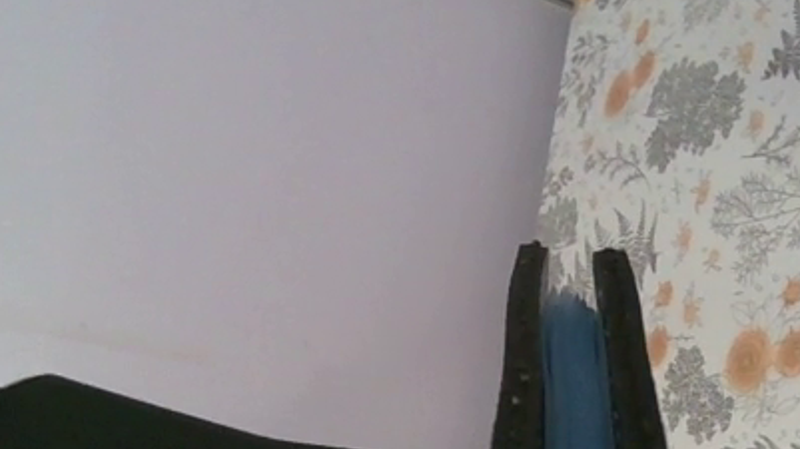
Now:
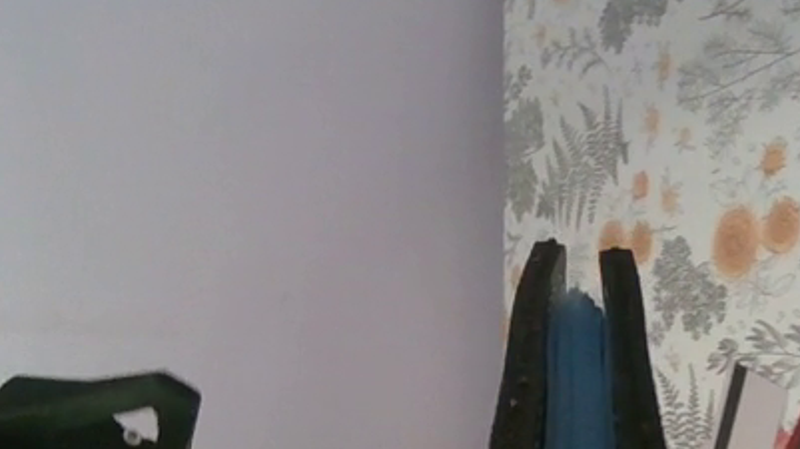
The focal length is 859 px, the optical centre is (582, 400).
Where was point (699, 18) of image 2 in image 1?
[741, 156]
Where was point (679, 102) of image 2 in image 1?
[712, 226]
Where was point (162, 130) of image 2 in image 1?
[221, 170]
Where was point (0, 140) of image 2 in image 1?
[70, 155]
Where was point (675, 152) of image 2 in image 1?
[702, 270]
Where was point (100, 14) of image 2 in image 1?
[187, 58]
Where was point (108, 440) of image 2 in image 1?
moved
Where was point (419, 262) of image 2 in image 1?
[437, 330]
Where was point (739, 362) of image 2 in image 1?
out of view
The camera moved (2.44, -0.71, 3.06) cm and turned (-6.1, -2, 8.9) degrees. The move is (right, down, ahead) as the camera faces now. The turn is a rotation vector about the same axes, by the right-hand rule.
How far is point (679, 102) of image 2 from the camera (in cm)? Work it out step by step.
Same point in image 1: (712, 226)
Lens distortion: small
With the camera's turn undone = (712, 226) rotated by (6.1, 2, -8.9) degrees = (710, 106)
Shift in x = 710 - 679 = 31 px
Pixels from centre = 710 - 582 = 128 px
Depth = (focal length * move right - pixels from centre * move ahead) / shift = (859 * 2.44 - 128 * 3.06) / 31 = (2095.96 - 391.68) / 31 = 1704.28 / 31 = 55.0 cm
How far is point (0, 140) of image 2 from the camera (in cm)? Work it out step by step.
Same point in image 1: (70, 155)
Lens distortion: small
With the camera's turn undone = (70, 155) rotated by (6.1, 2, -8.9) degrees = (56, 142)
Shift in x = 56 - 0 = 56 px
Pixels from centre = 56 - 582 = -526 px
Depth = (focal length * move right - pixels from centre * move ahead) / shift = (859 * 2.44 - (-526) * 3.06) / 56 = (2095.96 - (-1609.56)) / 56 = 3705.52 / 56 = 66.2 cm
